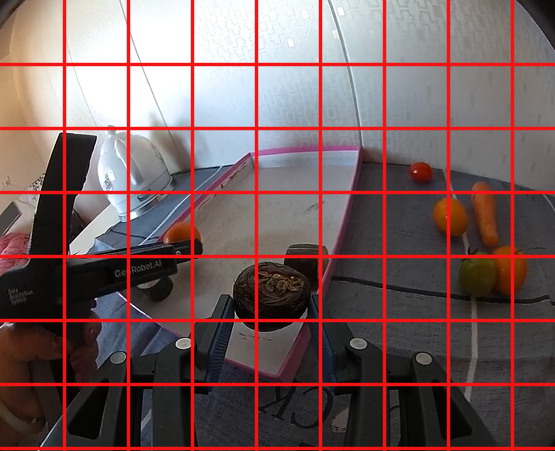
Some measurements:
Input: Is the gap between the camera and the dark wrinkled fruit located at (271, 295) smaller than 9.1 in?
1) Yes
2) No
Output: 1) Yes
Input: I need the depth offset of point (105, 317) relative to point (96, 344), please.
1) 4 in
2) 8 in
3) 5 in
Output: 1) 4 in
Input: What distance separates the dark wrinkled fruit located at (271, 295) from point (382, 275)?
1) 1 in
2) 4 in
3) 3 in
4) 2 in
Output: 2) 4 in
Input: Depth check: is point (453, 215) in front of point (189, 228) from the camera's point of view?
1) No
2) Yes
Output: 2) Yes
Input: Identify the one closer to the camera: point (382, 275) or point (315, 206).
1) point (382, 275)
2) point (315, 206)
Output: 1) point (382, 275)
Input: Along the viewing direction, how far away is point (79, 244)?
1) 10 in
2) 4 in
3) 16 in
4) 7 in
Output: 3) 16 in
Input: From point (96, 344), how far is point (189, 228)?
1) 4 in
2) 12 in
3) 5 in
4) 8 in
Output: 3) 5 in
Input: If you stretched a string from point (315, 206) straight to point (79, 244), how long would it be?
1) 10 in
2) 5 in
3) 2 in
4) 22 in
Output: 4) 22 in
